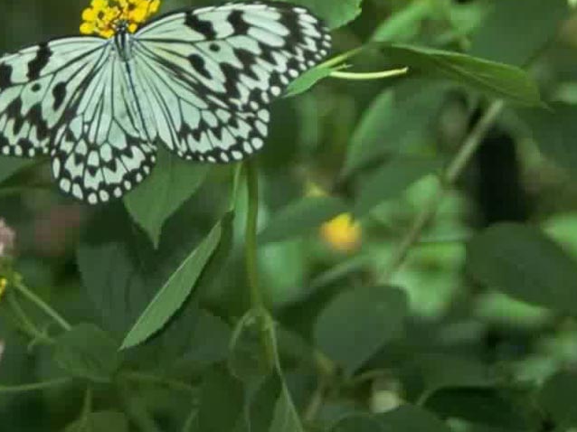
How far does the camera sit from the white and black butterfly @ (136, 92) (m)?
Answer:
Around 0.633 m.
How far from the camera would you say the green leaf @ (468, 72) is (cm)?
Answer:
Around 58.8 cm.
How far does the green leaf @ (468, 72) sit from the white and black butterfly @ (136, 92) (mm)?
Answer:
Around 101 mm.
